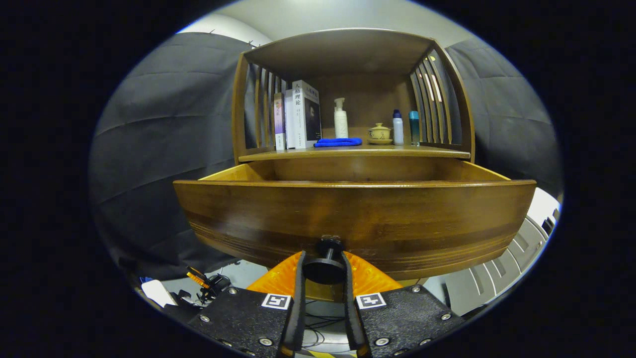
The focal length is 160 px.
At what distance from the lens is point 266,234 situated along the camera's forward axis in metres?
0.162

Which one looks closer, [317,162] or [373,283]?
[373,283]

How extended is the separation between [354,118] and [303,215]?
23.75 inches

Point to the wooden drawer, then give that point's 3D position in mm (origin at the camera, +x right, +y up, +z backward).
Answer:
[355,214], at (29, -29, -136)

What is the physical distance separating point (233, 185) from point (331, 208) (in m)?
0.105

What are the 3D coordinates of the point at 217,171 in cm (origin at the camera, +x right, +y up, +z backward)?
(-64.9, 9.8, -86.8)

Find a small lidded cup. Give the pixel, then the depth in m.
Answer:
[379, 133], 0.494 m

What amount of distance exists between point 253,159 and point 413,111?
21.90 inches

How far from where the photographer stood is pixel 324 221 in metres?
0.144

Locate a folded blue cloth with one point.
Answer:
(338,141)

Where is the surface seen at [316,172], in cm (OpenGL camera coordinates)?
(-1.4, 3.9, -43.4)

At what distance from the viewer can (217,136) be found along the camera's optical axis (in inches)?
32.89

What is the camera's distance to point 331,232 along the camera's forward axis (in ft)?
0.477

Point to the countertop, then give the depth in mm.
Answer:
(422,150), 270 mm

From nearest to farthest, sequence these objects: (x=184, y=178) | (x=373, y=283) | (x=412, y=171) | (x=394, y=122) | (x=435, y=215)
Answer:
1. (x=373, y=283)
2. (x=435, y=215)
3. (x=412, y=171)
4. (x=394, y=122)
5. (x=184, y=178)

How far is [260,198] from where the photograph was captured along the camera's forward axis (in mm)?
151

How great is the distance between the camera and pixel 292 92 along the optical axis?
0.457 m

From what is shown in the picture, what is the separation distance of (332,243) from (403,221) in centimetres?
6.8

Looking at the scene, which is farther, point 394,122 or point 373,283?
point 394,122

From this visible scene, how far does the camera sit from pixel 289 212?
148 millimetres

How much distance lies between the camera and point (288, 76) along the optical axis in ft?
1.784

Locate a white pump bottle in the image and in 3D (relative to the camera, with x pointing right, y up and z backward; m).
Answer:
[341,119], at (0.068, 0.266, -0.528)
